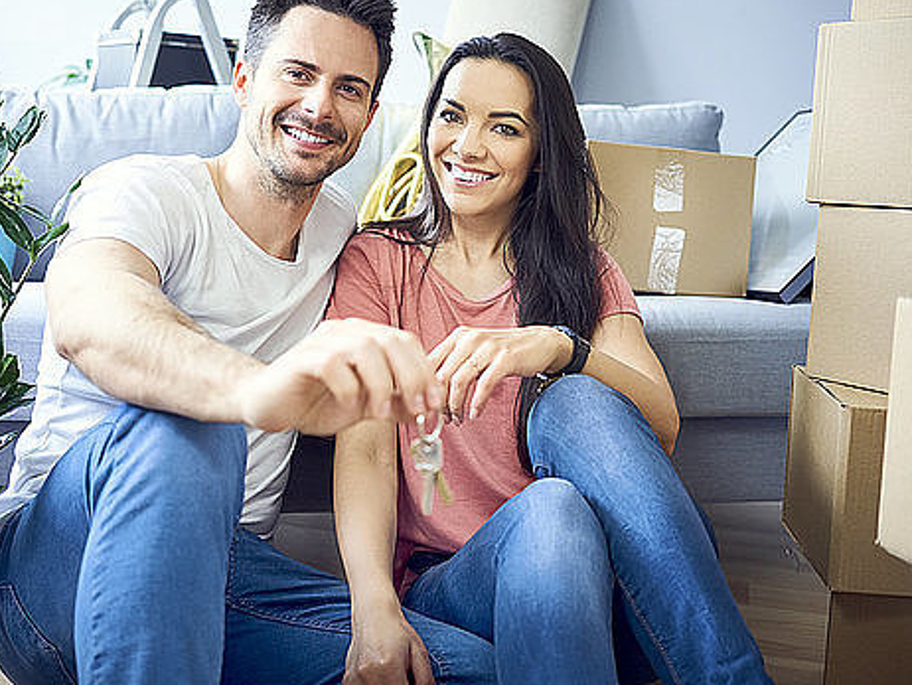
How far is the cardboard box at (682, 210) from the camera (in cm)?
208.0
